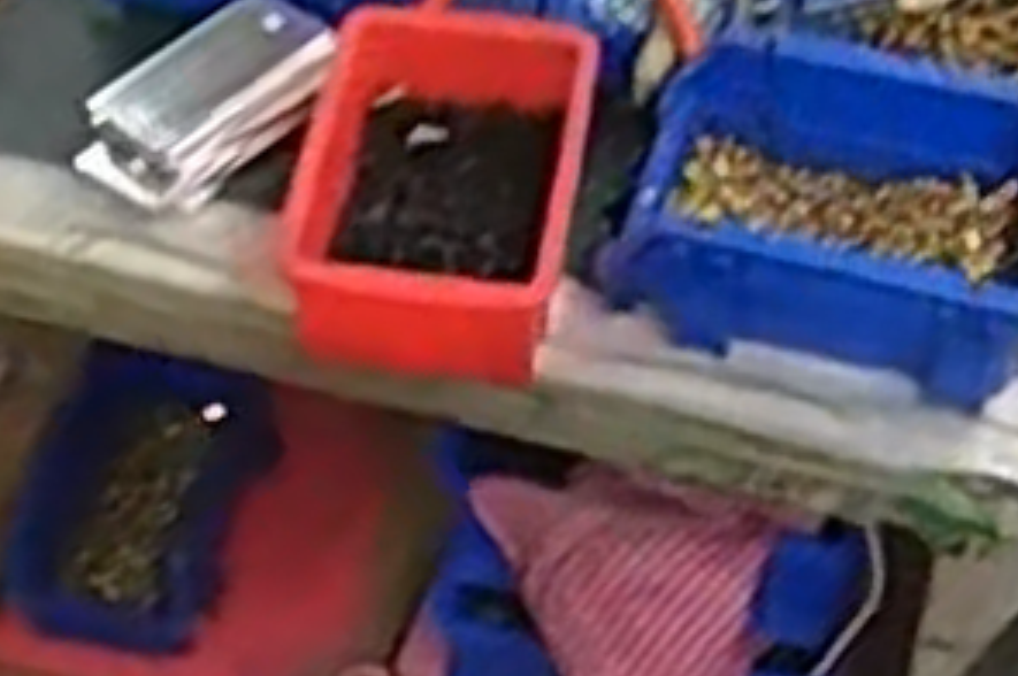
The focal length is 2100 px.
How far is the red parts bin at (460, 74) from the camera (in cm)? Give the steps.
Edges: (465, 8), (400, 374)
True size ≈ 13.9 cm
Size in the image = √((465 − 400)² + (374 − 8)²) = 372 px
Depth = focal length × true size ÷ size in the image = 2100 × 13.9 ÷ 372 = 78.5 cm
